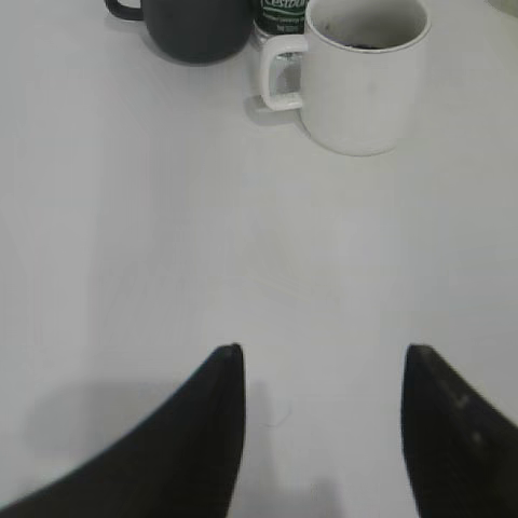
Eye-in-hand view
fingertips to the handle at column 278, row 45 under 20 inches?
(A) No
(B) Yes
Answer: (B)
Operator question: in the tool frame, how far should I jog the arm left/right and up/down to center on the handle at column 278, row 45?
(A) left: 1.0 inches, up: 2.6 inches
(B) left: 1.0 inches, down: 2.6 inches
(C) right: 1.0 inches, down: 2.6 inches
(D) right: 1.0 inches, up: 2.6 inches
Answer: (A)
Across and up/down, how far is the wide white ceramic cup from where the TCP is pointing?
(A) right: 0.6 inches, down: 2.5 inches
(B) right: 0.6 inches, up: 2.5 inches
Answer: (B)
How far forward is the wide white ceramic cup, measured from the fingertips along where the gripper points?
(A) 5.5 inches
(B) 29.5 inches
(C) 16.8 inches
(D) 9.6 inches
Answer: (D)
